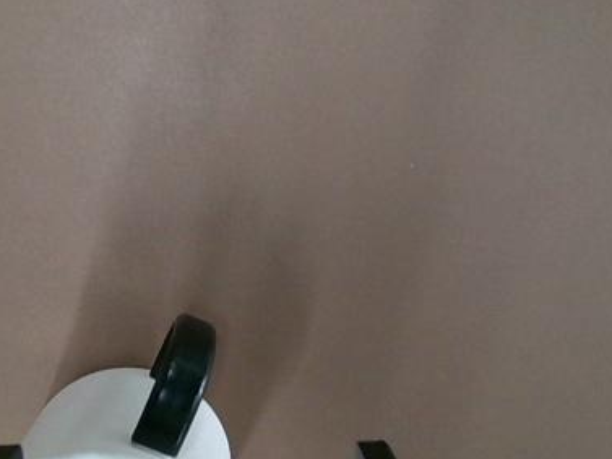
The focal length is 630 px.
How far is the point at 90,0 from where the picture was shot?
239mm

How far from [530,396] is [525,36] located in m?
0.16

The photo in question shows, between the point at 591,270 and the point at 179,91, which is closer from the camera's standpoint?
the point at 179,91

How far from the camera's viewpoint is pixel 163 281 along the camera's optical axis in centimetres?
26.2

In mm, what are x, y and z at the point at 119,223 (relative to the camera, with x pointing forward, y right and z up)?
(255, -78, 3)

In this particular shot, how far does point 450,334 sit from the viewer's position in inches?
11.20

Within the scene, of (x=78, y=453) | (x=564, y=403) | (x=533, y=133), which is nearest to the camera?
(x=78, y=453)

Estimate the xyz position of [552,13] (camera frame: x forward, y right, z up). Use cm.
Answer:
(26.7, 9.9, 8.8)

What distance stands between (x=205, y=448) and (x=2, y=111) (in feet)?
0.51

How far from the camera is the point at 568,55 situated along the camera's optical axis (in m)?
0.27

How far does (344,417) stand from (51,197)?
16.0 cm

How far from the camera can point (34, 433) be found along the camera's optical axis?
0.23 metres

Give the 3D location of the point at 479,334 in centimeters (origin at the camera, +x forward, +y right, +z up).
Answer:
(28.6, 7.5, -4.7)

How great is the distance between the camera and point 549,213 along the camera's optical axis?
0.28m

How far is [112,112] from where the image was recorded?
0.812 ft

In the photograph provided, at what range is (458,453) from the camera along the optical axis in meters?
0.29

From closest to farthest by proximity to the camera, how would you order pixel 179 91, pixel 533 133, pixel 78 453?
pixel 78 453, pixel 179 91, pixel 533 133

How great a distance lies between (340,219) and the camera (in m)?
0.27

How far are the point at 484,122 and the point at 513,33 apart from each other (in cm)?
3.7

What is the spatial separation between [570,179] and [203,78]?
6.32 inches

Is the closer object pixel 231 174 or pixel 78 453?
pixel 78 453

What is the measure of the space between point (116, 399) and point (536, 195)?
0.634 feet

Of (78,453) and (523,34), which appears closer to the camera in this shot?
(78,453)
